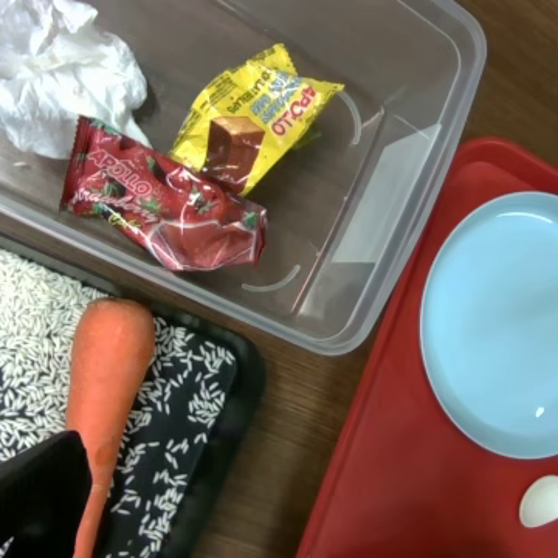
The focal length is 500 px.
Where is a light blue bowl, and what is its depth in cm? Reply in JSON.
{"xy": [529, 304], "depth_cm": 37.1}
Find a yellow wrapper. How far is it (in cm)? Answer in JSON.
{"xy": [261, 103], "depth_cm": 27.7}
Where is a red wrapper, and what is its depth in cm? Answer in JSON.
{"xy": [199, 225], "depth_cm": 26.1}
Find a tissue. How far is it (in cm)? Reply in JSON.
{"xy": [61, 64], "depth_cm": 24.6}
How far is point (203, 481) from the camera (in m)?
0.294
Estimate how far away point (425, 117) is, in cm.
27.2
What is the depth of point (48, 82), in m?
0.241
